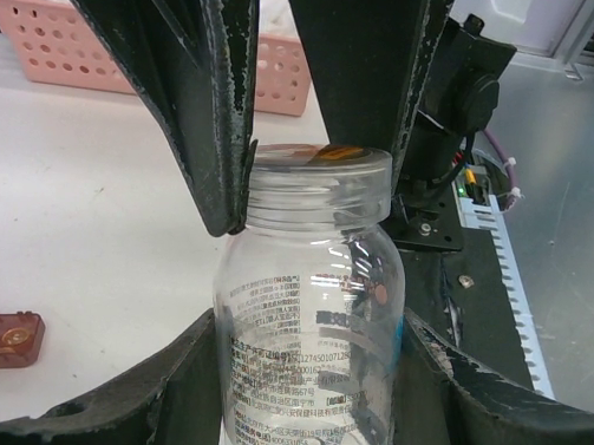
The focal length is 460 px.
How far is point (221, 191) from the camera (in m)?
0.092
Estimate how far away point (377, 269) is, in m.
0.103
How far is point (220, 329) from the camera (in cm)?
11.5
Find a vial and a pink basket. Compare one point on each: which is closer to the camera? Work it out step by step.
Vial: at (308, 290), depth ≈ 9.8 cm
Pink basket: at (57, 46), depth ≈ 40.3 cm
Comparison: 9.8 < 40.3
Closer: vial
